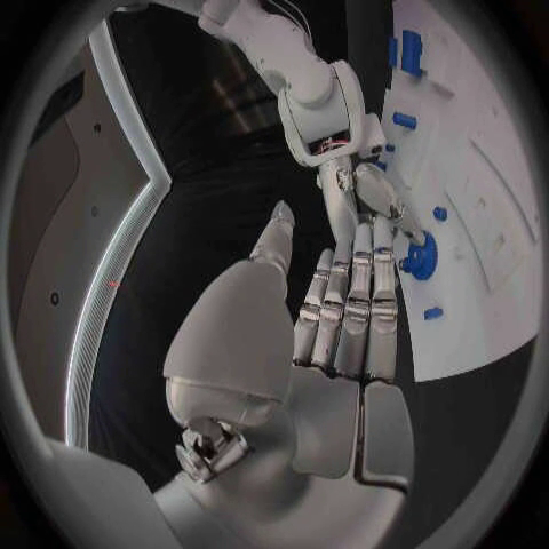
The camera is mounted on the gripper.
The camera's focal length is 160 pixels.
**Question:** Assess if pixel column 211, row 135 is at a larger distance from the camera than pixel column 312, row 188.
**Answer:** Yes

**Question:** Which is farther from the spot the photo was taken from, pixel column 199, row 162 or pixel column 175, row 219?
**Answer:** pixel column 199, row 162

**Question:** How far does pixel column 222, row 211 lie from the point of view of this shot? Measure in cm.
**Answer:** 99.3

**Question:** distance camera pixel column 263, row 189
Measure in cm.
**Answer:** 101.1

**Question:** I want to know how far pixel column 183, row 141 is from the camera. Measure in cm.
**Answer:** 109.3

